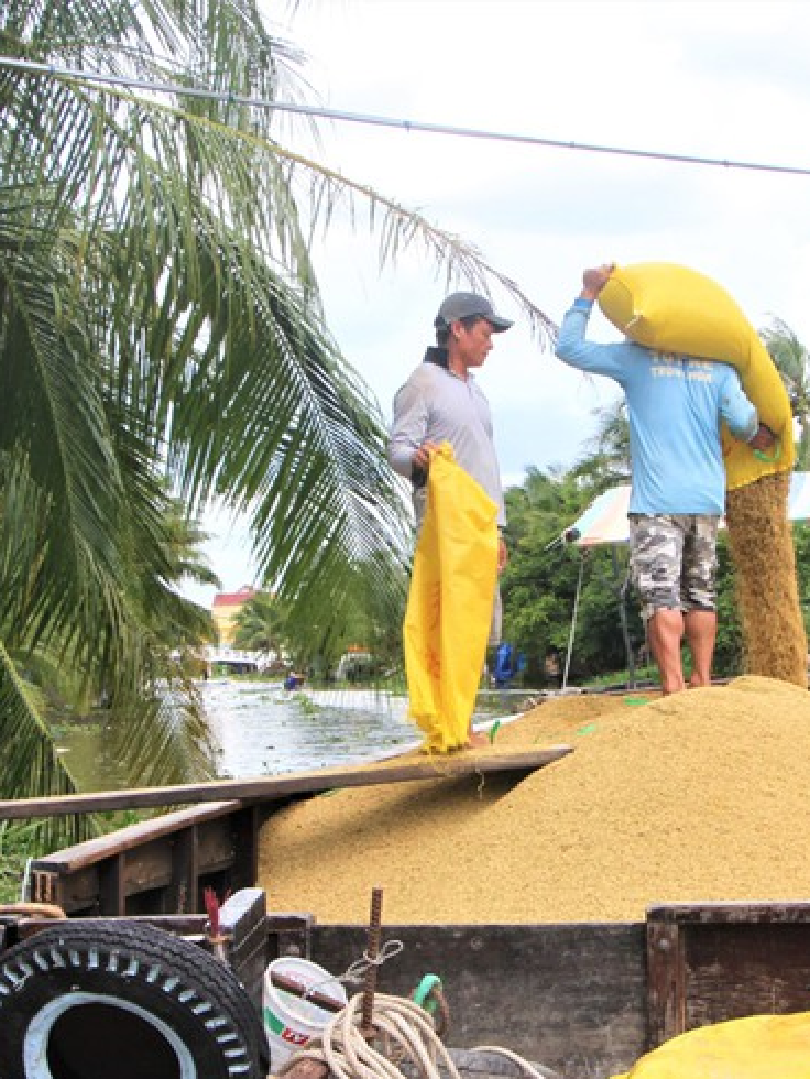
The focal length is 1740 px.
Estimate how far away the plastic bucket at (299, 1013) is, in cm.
360.0
